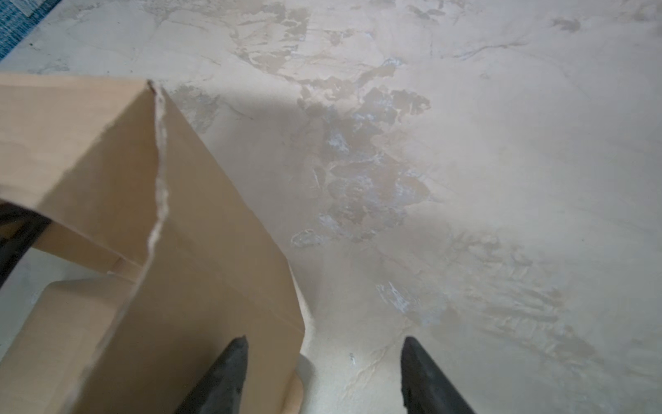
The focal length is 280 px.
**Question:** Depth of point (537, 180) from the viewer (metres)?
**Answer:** ~0.212 metres

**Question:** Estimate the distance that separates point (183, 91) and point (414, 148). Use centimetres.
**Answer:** ~26.5 centimetres

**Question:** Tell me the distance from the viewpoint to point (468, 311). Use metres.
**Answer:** ~0.187 metres

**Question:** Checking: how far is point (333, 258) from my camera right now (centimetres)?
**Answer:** ~21.4 centimetres

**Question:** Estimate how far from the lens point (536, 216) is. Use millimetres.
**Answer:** ~203 millimetres

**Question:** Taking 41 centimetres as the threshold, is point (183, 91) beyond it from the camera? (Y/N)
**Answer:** N

